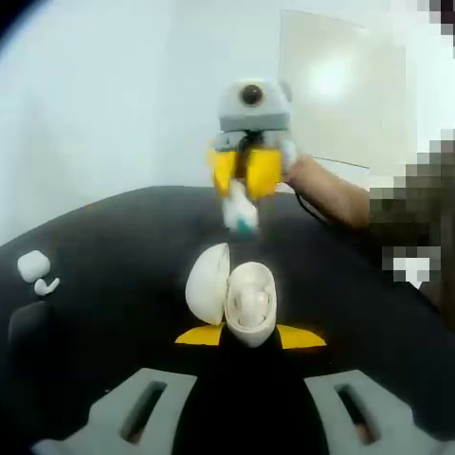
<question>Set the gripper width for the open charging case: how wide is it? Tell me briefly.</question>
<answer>4.8 cm</answer>
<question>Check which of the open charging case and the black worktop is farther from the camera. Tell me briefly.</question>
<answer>It's the black worktop.</answer>
